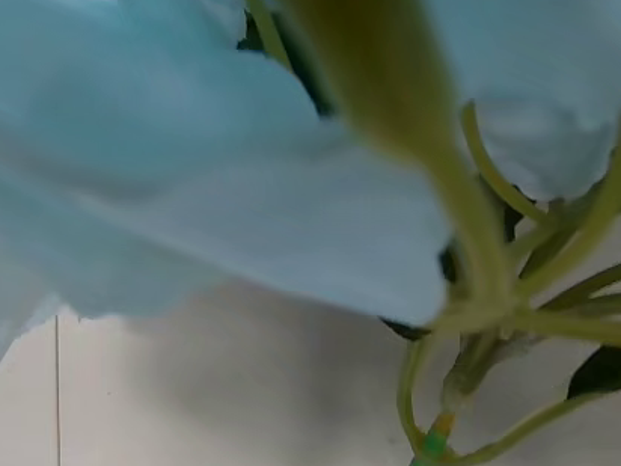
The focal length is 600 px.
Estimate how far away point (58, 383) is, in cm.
12.5
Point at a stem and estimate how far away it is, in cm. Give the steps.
Position in the image: (468, 118)
Edge pixels: (461, 113), (526, 216)
Size in the image = sqrt((526 - 461)^2 + (216 - 113)^2) = 122 px
Real size ≈ 1.9 cm
Distance from the camera = focal length * real size / size in the image = 600 * 1.9 / 122 = 9.3 cm
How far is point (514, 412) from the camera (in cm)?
10.6
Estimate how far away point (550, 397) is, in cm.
10.4
